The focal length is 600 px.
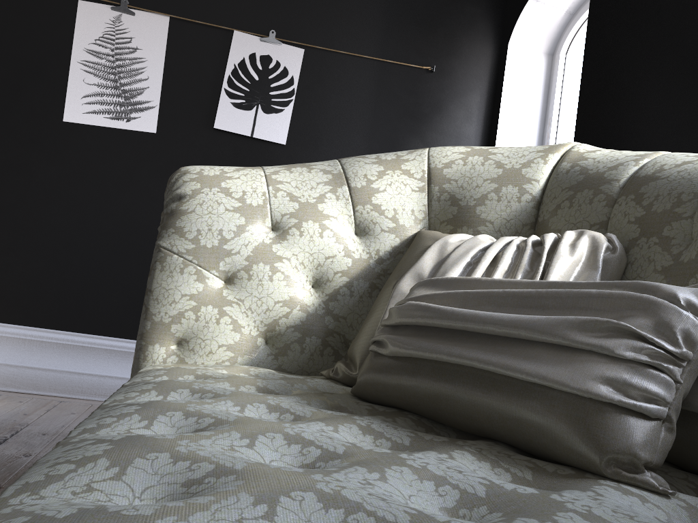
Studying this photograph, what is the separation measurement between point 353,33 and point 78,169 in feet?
5.64

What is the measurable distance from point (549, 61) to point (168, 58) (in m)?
2.27

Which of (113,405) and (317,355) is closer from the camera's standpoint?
(113,405)

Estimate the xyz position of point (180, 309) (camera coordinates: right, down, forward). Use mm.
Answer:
(-395, 84, 1416)

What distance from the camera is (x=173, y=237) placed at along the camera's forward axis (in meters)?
1.46

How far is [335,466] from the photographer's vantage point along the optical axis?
56cm

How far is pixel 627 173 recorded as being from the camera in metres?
1.32

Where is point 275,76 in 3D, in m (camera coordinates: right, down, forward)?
(-0.42, -1.11, 3.40)

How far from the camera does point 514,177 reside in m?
1.51

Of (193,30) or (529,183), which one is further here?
(193,30)

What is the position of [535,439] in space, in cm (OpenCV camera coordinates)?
(21, 19, 68)

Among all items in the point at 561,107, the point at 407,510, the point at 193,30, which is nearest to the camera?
the point at 407,510

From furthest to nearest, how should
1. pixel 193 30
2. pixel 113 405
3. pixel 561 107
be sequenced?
1. pixel 561 107
2. pixel 193 30
3. pixel 113 405

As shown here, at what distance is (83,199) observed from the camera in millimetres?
3156

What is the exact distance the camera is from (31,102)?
123 inches

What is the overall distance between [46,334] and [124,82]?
4.53 feet

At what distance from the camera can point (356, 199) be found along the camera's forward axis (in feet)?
5.15

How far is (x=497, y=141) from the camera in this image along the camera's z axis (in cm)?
362

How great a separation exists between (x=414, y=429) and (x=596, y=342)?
0.91ft

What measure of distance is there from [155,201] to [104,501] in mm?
2995

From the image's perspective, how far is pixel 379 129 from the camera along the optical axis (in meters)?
3.55

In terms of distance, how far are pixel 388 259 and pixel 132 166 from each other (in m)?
2.17

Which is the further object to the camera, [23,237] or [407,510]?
[23,237]
